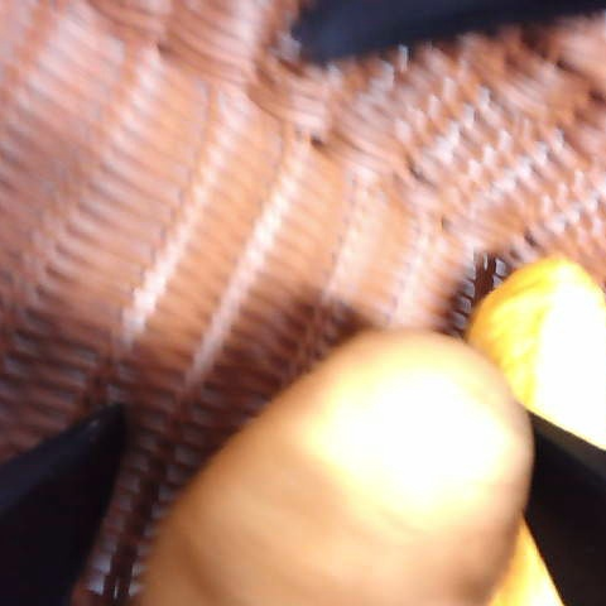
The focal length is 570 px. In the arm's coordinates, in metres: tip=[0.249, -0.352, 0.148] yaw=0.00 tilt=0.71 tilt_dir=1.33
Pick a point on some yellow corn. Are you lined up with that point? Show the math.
Yellow corn: pixel (554, 342)
Going straight down, the gripper lands at: (311, 419)
Gap right in the picture ~ 0.058 m
Gap up in the picture ~ 0.018 m
Picture right, in the arm's axes = (cos(yaw), sin(yaw)) = (cos(0.00), sin(0.00)) = (1.000, 0.000)
Picture up, in the arm's axes = (-sin(yaw), cos(yaw)) = (0.000, 1.000)
Move = gap right * picture right + gap up * picture up = 0.058 * (1.000, 0.000) + 0.018 * (0.000, 1.000) = (0.058, 0.018) m
Target = tip + move = (0.249, -0.352) + (0.058, 0.018) = (0.307, -0.334) m
Distance to move = sqrt(0.058**2 + 0.018**2) = 0.061 m
Lined up (within 0.02 m)? 0.061 >= 0.02, so no
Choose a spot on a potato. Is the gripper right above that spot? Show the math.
Potato: pixel (378, 505)
Going straight down, the gripper lands at: (311, 419)
Gap right in the picture ~ 0.002 m
Gap up in the picture ~ -0.018 m
Picture right, in the arm's axes = (cos(yaw), sin(yaw)) = (cos(0.00), sin(0.00)) = (1.000, 0.000)
Picture up, in the arm's axes = (-sin(yaw), cos(yaw)) = (0.000, 1.000)
Move = gap right * picture right + gap up * picture up = 0.002 * (1.000, 0.000) + (-0.018) * (0.000, 1.000) = (0.002, -0.018) m
Target = tip + move = (0.249, -0.352) + (0.002, -0.018) = (0.251, -0.370) m
Distance to move = sqrt(0.002**2 + (-0.018)**2) = 0.018 m
Lined up (within 0.02 m)? 0.018 < 0.02, so yes
